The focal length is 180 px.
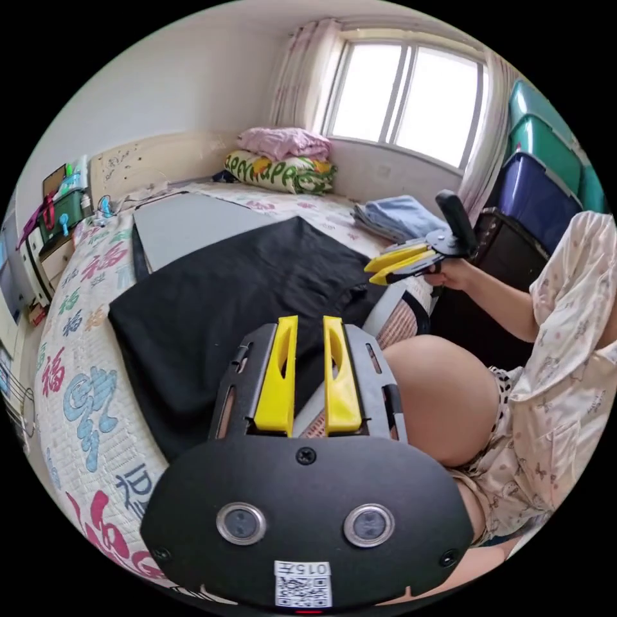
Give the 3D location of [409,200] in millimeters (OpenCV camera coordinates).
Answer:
(710, -819, 1027)

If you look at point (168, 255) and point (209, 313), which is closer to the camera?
point (209, 313)

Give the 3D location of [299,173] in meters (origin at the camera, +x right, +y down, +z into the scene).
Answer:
(-0.117, -1.592, 1.679)

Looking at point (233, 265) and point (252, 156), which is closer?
point (233, 265)

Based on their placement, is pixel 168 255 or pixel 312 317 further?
pixel 168 255

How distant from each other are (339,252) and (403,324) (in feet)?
1.230

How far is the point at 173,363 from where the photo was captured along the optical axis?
0.300 m

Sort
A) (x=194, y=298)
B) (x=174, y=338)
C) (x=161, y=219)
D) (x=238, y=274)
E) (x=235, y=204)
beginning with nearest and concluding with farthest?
1. (x=174, y=338)
2. (x=194, y=298)
3. (x=238, y=274)
4. (x=161, y=219)
5. (x=235, y=204)

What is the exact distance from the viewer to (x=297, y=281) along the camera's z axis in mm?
538

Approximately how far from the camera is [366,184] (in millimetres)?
1917

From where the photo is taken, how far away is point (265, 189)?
1.844 m

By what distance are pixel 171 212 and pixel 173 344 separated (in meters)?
1.248

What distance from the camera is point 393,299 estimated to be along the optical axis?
57.2cm

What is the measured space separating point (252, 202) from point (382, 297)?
1.321 m

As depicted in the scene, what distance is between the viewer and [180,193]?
1.457 metres

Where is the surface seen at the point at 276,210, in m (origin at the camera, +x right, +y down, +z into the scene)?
(-0.237, -0.737, 1.144)

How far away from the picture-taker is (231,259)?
1.820ft

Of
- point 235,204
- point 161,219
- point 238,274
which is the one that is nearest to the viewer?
point 238,274

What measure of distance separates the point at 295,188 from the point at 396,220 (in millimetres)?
1409

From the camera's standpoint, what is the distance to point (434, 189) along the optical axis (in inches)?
56.40

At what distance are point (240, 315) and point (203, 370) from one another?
0.156m

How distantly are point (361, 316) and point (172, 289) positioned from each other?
538 mm

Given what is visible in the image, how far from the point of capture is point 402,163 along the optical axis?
148.8 centimetres
